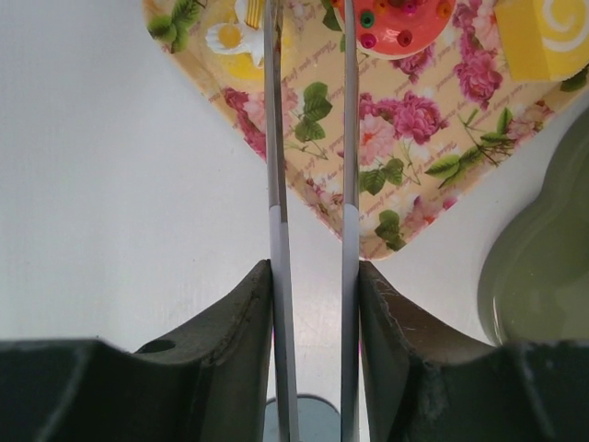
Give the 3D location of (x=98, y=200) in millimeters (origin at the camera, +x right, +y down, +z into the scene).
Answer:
(-122, -13, 254)

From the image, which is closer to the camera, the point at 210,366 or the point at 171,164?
the point at 210,366

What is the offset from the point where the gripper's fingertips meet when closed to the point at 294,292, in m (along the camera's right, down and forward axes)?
(-0.008, 0.033, 0.137)

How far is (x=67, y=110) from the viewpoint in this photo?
0.24 metres

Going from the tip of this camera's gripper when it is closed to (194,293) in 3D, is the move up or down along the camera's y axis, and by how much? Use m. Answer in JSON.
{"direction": "down", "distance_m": 0.032}

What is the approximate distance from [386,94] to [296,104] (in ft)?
0.18

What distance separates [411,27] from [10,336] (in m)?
0.32

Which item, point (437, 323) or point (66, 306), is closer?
point (437, 323)

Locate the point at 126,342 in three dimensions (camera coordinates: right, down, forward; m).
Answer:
(-0.118, 0.086, 0.287)

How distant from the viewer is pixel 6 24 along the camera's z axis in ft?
0.73

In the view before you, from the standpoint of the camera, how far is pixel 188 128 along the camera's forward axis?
0.25 meters

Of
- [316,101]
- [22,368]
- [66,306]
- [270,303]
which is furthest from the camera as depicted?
[66,306]

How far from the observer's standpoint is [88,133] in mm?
242

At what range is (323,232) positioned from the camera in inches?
10.80

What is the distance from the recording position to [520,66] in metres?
0.23

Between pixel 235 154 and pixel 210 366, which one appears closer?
pixel 210 366

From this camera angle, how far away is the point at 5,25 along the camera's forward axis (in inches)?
8.72

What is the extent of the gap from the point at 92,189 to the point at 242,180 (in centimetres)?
9.2

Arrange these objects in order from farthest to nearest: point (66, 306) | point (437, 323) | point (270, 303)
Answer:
point (66, 306) → point (270, 303) → point (437, 323)

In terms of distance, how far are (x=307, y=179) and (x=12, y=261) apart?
19.5 cm

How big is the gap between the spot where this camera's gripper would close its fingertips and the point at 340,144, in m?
0.13

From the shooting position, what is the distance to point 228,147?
251mm

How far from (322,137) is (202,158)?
0.08m

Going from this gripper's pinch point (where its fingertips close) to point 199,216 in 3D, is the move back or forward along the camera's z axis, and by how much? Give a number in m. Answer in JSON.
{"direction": "forward", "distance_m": 0.114}

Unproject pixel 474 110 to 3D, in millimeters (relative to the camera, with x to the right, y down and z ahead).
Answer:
(119, -73, 253)

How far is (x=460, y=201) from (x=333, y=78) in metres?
0.12

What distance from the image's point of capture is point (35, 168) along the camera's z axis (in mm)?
245
